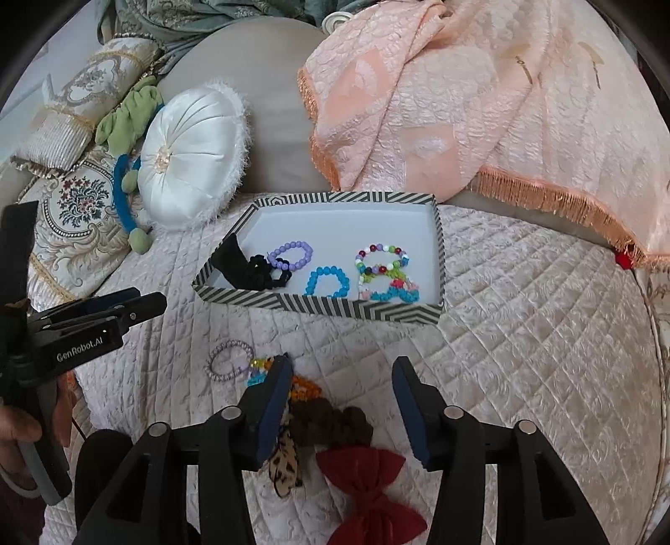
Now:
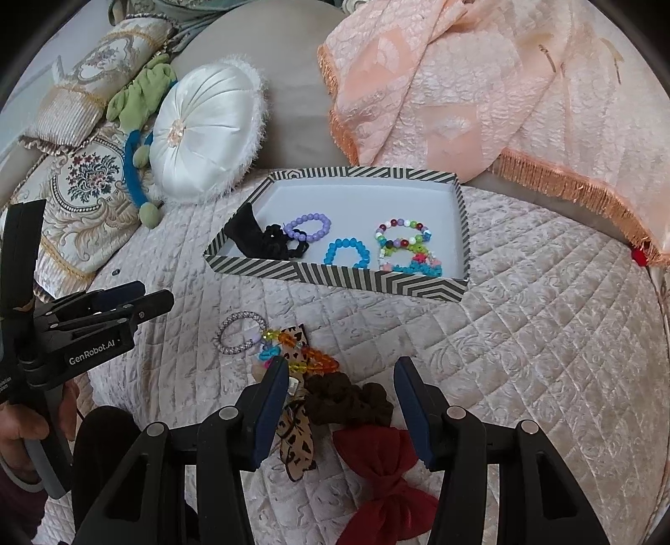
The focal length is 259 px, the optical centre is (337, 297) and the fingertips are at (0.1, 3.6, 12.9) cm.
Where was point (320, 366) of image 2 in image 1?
[303, 392]
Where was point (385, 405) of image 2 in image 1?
[364, 427]
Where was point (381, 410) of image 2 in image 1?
[361, 432]
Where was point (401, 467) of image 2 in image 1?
[381, 483]
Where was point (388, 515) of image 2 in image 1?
[370, 526]
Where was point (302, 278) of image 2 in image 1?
[286, 307]
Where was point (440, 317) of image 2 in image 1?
[417, 340]
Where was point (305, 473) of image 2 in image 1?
[292, 490]
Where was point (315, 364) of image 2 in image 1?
[298, 390]
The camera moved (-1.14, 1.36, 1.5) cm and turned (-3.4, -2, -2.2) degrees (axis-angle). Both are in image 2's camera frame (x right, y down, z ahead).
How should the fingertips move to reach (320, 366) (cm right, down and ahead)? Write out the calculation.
In image 1: (303, 392)
Lens distortion: too large to triangulate
Depth ≈ 21.0 cm
Right of the camera ≈ -1.4 cm
Down from the camera ≈ 5.8 cm
From the fingertips = (right, down, depth) - fingertips = (-1.4, 5.8, 21.0) - (0.1, 3.6, 12.9) = (-1.5, 2.2, 8.1) cm
Between the fingers? no
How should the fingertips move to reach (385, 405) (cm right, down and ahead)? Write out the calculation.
In image 1: (364, 427)
Lens distortion: too large to triangulate
Depth ≈ 18.8 cm
Right of the camera ≈ 3.8 cm
Down from the camera ≈ 8.4 cm
From the fingertips = (right, down, depth) - fingertips = (3.8, 8.4, 18.8) - (0.1, 3.6, 12.9) = (3.7, 4.8, 5.9) cm
Between the fingers? no
